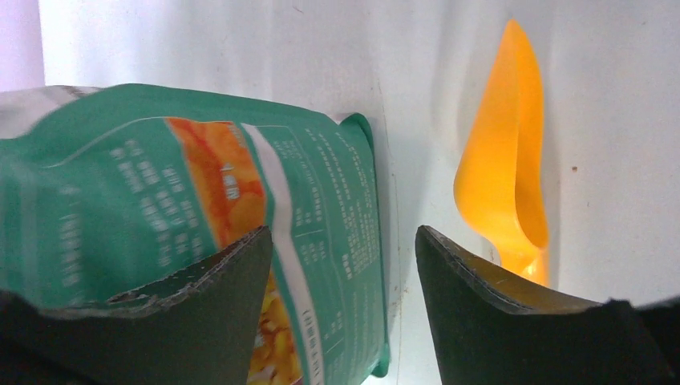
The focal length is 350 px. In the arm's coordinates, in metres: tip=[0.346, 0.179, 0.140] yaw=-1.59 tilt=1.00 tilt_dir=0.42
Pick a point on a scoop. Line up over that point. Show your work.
Scoop: at (496, 184)
Spot straight below the gripper: (434, 215)
Offset right in the image: about 0.052 m
Offset up in the image: about 0.022 m
Image right, in the arm's axes = (cos(yaw), sin(yaw)) = (cos(-1.59), sin(-1.59)) = (-0.019, -1.000)
Image up, in the arm's axes = (-sin(yaw), cos(yaw)) = (1.000, -0.019)
Move = offset right * image right + offset up * image up = 0.052 * (-0.019, -1.000) + 0.022 * (1.000, -0.019) = (0.021, -0.052) m
Target = tip + move = (0.346, 0.179) + (0.021, -0.052) = (0.367, 0.127) m
Length of the move = sqrt(0.021^2 + (-0.052)^2) = 0.056 m
Lined up already (within 0.02 m)? 0.056 >= 0.02, so no
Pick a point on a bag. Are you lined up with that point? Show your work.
Bag: at (154, 170)
Spot straight below the gripper: (434, 215)
Offset right in the image: about -0.042 m
Offset up in the image: about 0.026 m
Image right, in the arm's axes = (cos(yaw), sin(yaw)) = (cos(-1.59), sin(-1.59)) = (-0.019, -1.000)
Image up, in the arm's axes = (-sin(yaw), cos(yaw)) = (1.000, -0.019)
Move = offset right * image right + offset up * image up = -0.042 * (-0.019, -1.000) + 0.026 * (1.000, -0.019) = (0.027, 0.042) m
Target = tip + move = (0.346, 0.179) + (0.027, 0.042) = (0.373, 0.221) m
Length of the move = sqrt(0.027^2 + 0.042^2) = 0.050 m
Lined up (within 0.02 m)? 0.050 >= 0.02, so no
